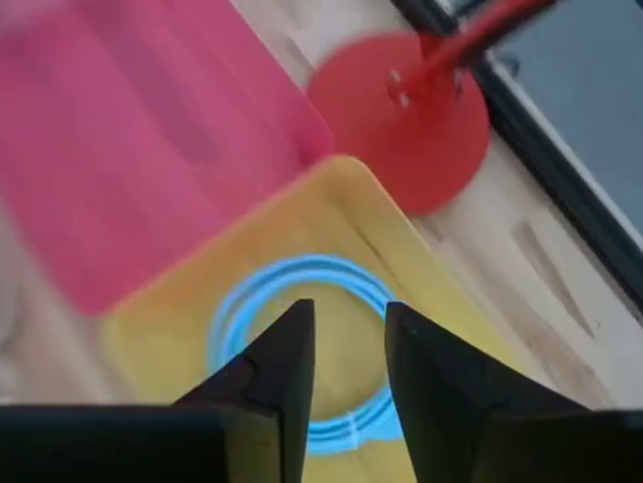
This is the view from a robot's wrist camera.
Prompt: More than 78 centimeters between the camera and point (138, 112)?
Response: nope

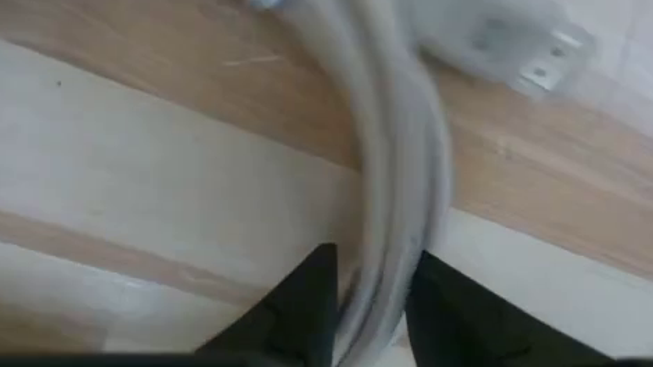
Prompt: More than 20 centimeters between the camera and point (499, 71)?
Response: nope

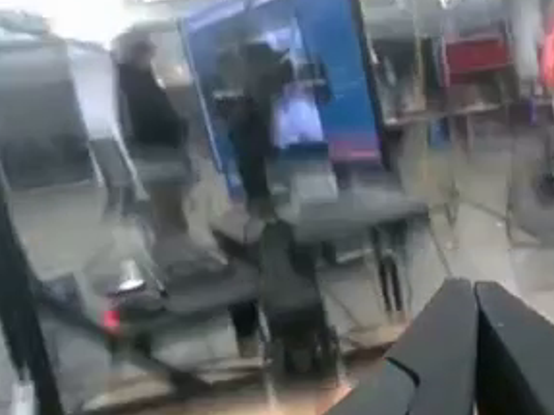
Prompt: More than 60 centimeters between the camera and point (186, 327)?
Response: yep

